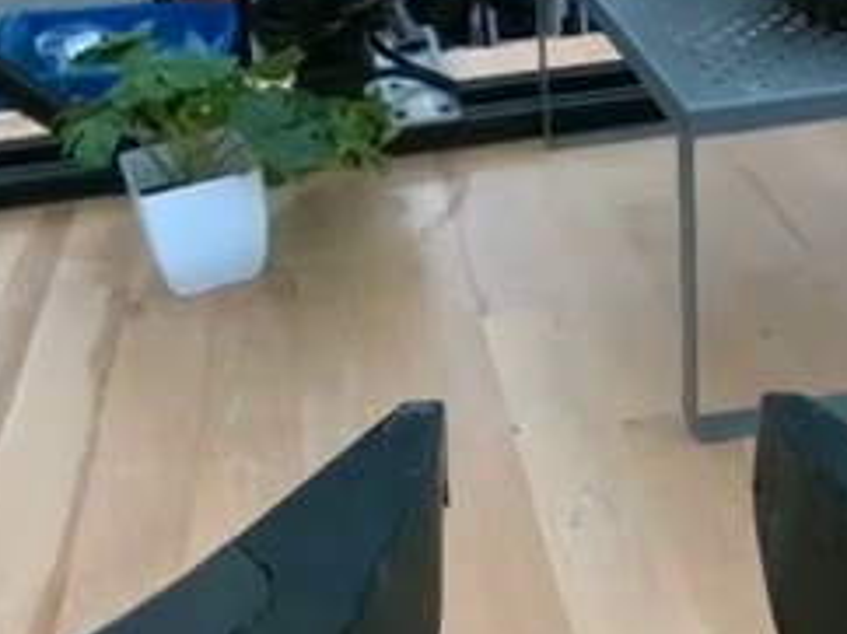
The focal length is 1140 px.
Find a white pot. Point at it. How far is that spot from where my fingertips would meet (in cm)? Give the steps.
Where the fingertips would meet: pixel (593, 443), depth: about 10.9 cm
White pot: pixel (201, 218), depth: about 59.7 cm
Ahead = object depth - fingertip depth = 59.7 - 10.9 = 48.8 cm
Right of the fingertips: about -15.9 cm
Down from the fingertips: about -3.5 cm
Straight-line distance = sqrt(ahead^2 + right^2 + down^2) = sqrt(48.8^2 + (-15.9)^2 + (-3.5)^2) = 51.4 cm
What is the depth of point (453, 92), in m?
0.778
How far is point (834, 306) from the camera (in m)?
0.571
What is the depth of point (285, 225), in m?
0.687
